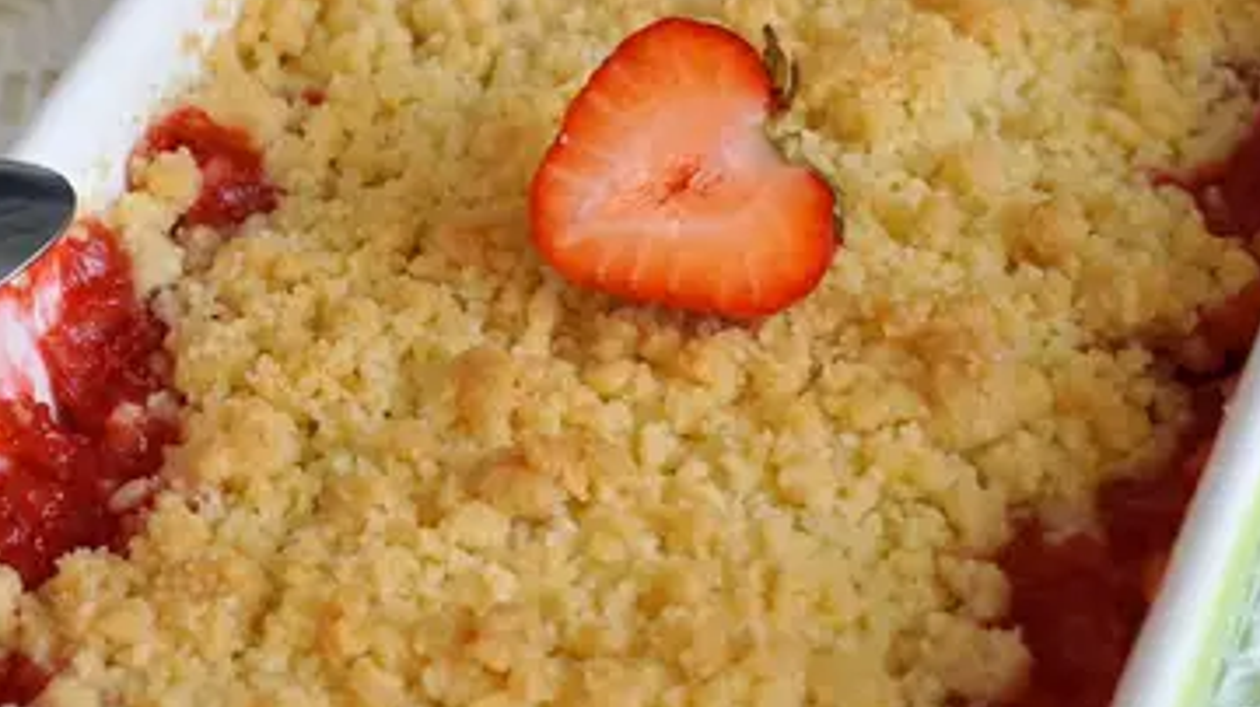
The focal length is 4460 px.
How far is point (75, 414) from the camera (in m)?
0.58
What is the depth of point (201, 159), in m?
0.61
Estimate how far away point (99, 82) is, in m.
0.60
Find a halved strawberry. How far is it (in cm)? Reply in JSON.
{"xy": [684, 180], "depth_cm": 57.9}
